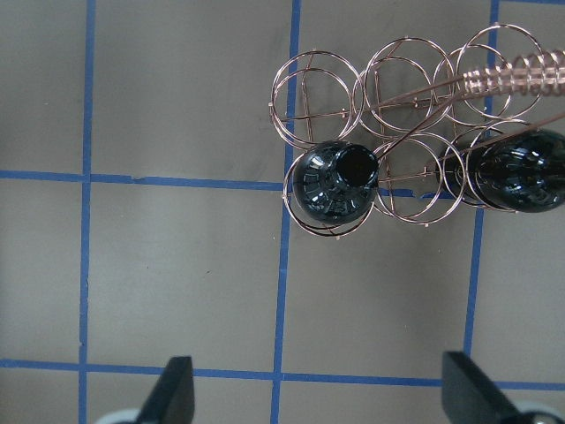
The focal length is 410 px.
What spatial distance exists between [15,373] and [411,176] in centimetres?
55.1

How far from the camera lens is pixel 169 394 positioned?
0.118 metres

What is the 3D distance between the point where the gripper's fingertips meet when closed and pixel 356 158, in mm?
126

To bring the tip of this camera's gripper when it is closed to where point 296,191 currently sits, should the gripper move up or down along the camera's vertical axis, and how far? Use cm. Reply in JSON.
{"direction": "up", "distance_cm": 7.5}

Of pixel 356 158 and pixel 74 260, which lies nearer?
pixel 356 158

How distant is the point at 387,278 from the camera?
506 millimetres

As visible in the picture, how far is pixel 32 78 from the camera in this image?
0.483 m

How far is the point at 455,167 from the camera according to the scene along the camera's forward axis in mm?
416

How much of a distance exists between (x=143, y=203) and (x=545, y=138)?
42.2 cm

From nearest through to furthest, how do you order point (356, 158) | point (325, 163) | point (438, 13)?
point (356, 158), point (325, 163), point (438, 13)

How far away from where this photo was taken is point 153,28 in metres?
0.480

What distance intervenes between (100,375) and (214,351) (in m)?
0.147

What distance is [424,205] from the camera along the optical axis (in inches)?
19.64

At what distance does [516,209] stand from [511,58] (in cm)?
24.0

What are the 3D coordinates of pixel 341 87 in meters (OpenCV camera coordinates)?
(0.064, -0.145, 0.488)

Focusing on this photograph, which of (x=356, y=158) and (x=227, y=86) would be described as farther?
(x=227, y=86)

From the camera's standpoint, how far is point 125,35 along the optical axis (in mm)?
481

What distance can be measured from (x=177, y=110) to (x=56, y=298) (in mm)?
276

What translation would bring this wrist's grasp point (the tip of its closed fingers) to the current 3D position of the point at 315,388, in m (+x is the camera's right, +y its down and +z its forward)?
(0.024, 0.166, 0.356)

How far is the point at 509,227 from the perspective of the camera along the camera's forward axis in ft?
1.649

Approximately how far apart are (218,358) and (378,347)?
20.1 centimetres

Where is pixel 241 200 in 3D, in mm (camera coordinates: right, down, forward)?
(-56, -10, 497)

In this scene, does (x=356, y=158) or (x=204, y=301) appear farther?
(x=204, y=301)

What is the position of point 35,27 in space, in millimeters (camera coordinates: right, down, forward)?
(-298, -215, 479)

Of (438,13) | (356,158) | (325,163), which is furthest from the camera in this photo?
(438,13)

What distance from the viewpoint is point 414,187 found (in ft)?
1.633

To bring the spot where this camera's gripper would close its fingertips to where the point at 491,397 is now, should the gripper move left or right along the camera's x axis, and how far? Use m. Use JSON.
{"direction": "right", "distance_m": 0.046}
